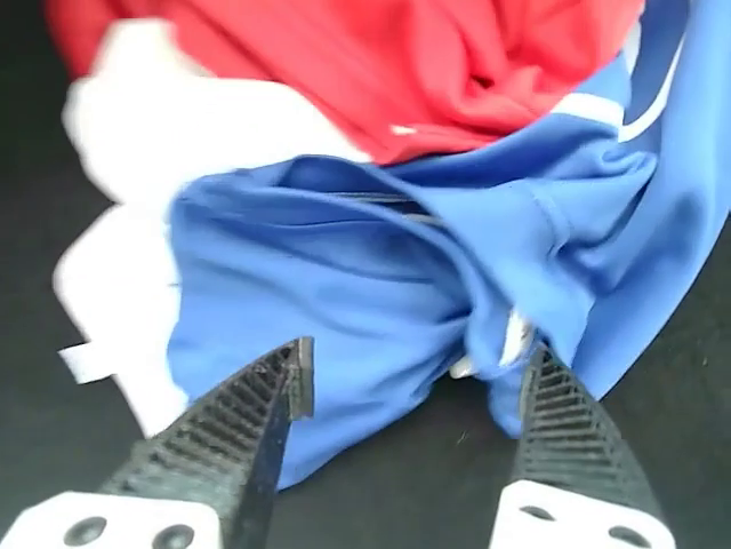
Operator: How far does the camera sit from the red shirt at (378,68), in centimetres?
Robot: 21.8
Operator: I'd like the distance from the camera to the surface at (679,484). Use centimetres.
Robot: 19.4
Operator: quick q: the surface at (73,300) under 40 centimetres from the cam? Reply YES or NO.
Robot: YES.
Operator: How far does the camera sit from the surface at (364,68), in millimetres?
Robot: 219
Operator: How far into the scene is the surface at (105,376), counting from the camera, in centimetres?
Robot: 20.7
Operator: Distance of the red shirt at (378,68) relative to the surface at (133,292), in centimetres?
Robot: 13.9
